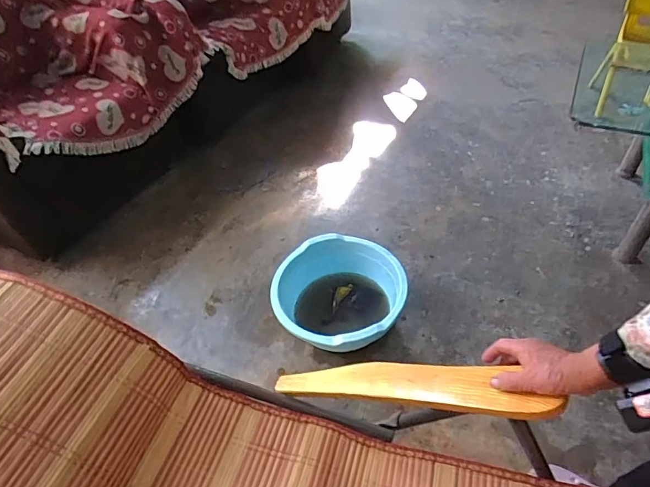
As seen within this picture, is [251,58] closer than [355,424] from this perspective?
No

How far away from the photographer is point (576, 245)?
1453 millimetres

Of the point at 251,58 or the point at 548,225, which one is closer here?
the point at 548,225

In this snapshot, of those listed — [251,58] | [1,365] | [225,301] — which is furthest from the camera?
[251,58]

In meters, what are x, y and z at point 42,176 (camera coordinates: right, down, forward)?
(-1.179, -0.280, 1.878)

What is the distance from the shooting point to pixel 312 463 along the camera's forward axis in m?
0.666

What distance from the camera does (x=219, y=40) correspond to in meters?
2.044

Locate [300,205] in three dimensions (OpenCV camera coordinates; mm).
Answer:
(-96, -155, 1768)

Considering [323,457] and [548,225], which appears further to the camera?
[548,225]

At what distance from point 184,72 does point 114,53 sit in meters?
0.257

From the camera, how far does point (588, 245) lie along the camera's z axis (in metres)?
1.440

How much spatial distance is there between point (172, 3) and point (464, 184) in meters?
1.368

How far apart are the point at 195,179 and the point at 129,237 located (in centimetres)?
34.9

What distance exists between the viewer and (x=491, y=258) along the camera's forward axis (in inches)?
57.40

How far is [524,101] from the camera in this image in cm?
226.0

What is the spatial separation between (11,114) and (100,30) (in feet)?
1.458

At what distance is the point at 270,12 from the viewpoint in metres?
2.289

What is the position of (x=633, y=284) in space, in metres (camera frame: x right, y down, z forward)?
(0.977, 0.131, 1.316)

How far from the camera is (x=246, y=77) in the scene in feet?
7.182

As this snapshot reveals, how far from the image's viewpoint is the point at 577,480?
91.2 centimetres

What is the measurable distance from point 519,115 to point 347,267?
1.411 meters

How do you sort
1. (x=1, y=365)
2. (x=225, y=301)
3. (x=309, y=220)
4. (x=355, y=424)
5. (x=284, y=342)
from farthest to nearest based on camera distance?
(x=309, y=220), (x=225, y=301), (x=284, y=342), (x=355, y=424), (x=1, y=365)

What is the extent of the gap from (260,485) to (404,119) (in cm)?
197.8
